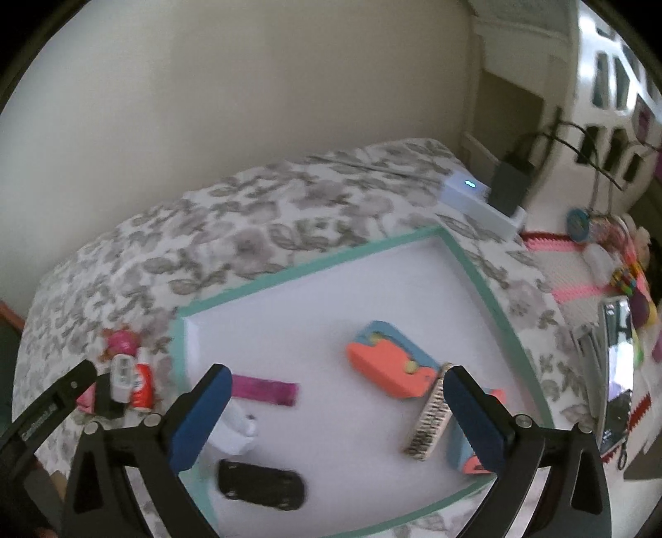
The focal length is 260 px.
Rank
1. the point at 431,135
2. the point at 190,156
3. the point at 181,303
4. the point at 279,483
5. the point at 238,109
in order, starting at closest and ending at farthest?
1. the point at 279,483
2. the point at 181,303
3. the point at 238,109
4. the point at 190,156
5. the point at 431,135

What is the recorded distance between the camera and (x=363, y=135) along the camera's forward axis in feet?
1.34

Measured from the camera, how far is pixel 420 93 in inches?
13.57

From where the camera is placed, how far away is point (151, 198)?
1.346 feet

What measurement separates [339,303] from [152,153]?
0.46 m

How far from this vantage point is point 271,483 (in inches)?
5.48

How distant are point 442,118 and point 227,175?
1.441ft

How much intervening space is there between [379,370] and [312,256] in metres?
0.15

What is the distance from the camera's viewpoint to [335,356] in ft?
0.69

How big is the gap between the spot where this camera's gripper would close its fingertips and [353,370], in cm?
8.1

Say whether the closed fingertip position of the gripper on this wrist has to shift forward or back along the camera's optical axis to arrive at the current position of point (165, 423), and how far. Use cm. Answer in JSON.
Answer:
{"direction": "back", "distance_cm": 6.9}

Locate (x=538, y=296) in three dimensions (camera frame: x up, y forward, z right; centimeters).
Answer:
(-0.5, 21.5, 22.2)

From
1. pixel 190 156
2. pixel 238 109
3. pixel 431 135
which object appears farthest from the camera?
pixel 431 135

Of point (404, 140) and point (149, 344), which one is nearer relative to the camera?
point (149, 344)

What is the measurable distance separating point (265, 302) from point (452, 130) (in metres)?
0.49

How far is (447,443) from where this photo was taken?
0.16m

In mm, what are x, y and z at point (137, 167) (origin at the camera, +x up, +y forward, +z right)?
(250, 349, -397)

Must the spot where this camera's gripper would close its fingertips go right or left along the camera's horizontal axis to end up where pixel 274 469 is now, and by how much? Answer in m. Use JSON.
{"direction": "left", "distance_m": 0.045}

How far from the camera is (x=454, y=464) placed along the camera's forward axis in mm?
142

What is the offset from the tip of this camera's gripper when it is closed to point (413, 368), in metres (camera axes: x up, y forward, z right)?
(-0.020, 0.049, 0.057)

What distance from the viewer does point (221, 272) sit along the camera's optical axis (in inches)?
10.96

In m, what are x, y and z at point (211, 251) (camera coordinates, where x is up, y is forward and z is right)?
(0.051, 0.291, -0.156)

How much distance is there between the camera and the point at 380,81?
0.33 m

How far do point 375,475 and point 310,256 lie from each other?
0.729 ft

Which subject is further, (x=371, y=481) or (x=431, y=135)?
(x=431, y=135)

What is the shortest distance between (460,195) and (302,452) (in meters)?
0.32
